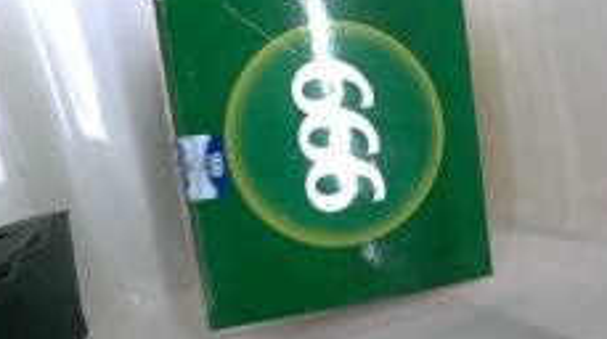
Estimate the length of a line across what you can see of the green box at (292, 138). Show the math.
Real size: about 7.4 cm
Edges: (178, 152), (473, 117)
Size in pixels = sqrt((473 - 178)^2 + (152 - 117)^2) = 297 px
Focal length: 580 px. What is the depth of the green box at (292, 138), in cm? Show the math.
Distance from the camera = focal length * real size / size in pixels = 580 * 7.4 / 297 = 14.5 cm
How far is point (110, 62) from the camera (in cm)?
20.1
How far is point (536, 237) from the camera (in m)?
0.241
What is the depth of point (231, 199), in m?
0.140
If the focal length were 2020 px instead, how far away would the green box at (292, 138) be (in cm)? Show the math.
Distance from the camera = focal length * real size / size in pixels = 2020 * 7.4 / 297 = 50.3 cm
